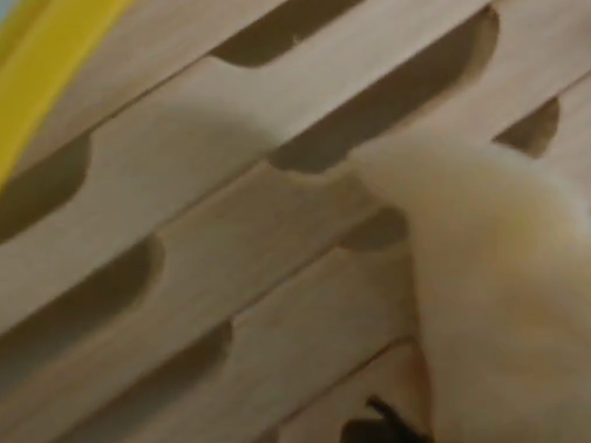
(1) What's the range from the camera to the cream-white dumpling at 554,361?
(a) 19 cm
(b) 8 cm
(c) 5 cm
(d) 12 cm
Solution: (d)
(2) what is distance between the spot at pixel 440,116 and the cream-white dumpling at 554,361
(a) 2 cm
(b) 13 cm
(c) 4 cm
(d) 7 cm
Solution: (c)
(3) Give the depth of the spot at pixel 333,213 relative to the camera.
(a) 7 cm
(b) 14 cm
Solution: (b)
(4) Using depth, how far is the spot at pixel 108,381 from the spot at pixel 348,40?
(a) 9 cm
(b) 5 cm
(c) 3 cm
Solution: (b)
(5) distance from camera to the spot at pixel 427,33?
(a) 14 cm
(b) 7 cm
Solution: (a)
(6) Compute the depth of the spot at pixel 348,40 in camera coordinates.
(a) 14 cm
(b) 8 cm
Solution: (a)
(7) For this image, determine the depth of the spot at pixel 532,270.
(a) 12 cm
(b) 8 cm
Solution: (a)
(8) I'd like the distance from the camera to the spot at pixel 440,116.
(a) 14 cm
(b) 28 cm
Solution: (a)
